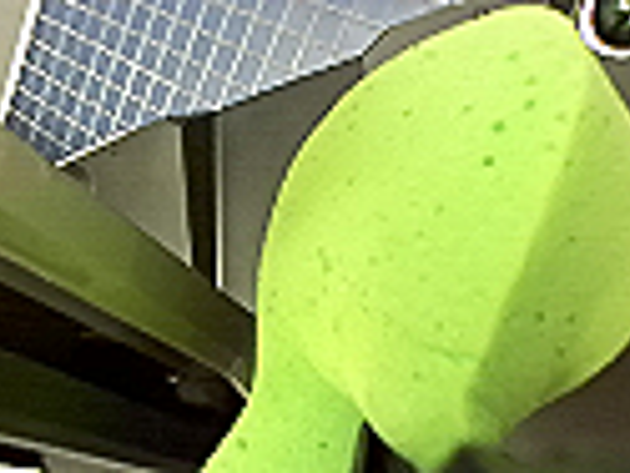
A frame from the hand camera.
[request] Can you tell how far the point at (7, 93) is from the camera? (Unit: centimetres) A rough figure will do. Leave out the unit.
[reply] 96
[request] What's the camera's distance to the point at (22, 108)? (Unit: centimetres) A rough figure will do. Leave out the unit.
[reply] 99
[request] At what distance from the camera does the point at (103, 32) appear? (Unit: centimetres) A rough figure will do. Leave out the unit.
[reply] 87
[request] what's the real distance the point at (22, 108) to the point at (7, 93)
(Unit: centimetres) A rough figure will do. Leave out the unit.
[reply] 4
[request] Can you tell me whether the point at (244, 203) or the point at (239, 62) is closer to the camera?
[reply] point at (244, 203)
[request] What's the depth of the point at (209, 178) in this frame? (Unit: centimetres) A rough figure will do. Leave out the unit.
[reply] 46
